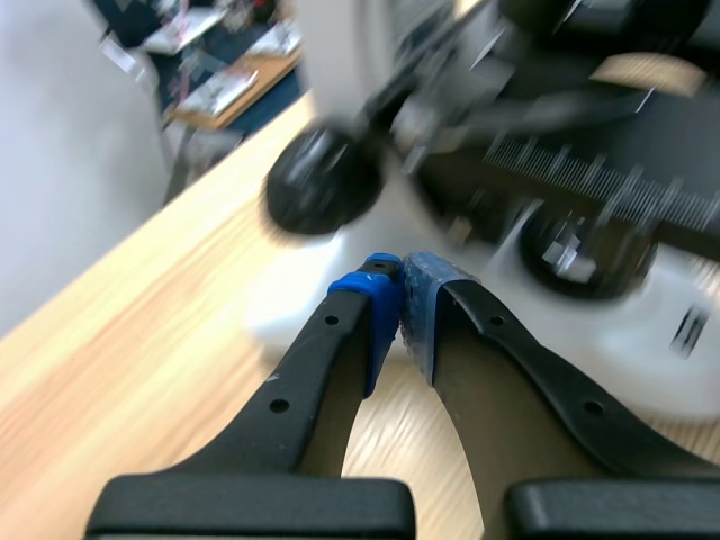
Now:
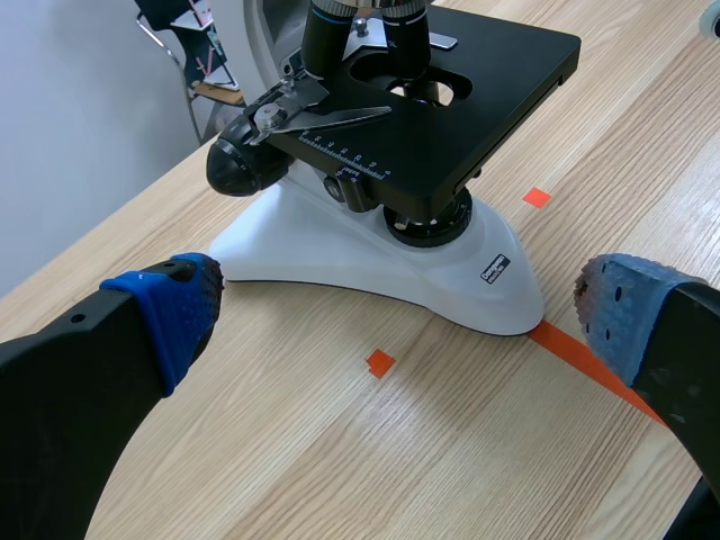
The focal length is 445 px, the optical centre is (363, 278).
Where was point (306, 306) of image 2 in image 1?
[385, 385]
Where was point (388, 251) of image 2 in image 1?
[529, 311]
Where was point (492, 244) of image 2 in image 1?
[677, 297]
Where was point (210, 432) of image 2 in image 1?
out of view
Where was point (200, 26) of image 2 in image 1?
[173, 50]
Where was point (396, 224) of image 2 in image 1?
[544, 274]
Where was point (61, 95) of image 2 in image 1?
[12, 124]
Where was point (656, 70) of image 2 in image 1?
out of view
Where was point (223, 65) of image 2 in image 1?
[200, 90]
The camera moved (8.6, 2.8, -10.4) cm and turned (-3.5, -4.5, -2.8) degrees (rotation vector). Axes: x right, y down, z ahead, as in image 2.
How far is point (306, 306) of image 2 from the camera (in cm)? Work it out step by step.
Match in image 1: (385, 385)
Lens distortion: small
With the camera's turn undone = (385, 385) rotated by (3.5, 4.5, 2.8) degrees = (415, 359)
Disparity in x = 415 - 306 = 109 px
Pixels from centre = 415 - 363 = 52 px
Depth = (focal length * move right - pixels from centre * move ahead) / disparity = (445 * 8.6 - 52 * (-10.4)) / 109 = (3827 - (-540.8)) / 109 = 4367.8 / 109 = 40.1 cm
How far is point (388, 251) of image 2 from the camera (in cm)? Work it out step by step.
Match in image 1: (529, 311)
Lens distortion: small
With the camera's turn undone = (529, 311) rotated by (3.5, 4.5, 2.8) degrees = (568, 294)
Disparity in x = 568 - 388 = 180 px
Pixels from centre = 568 - 363 = 205 px
Depth = (focal length * move right - pixels from centre * move ahead) / disparity = (445 * 8.6 - 205 * (-10.4)) / 180 = (3827 - (-2132)) / 180 = 5959 / 180 = 33.1 cm
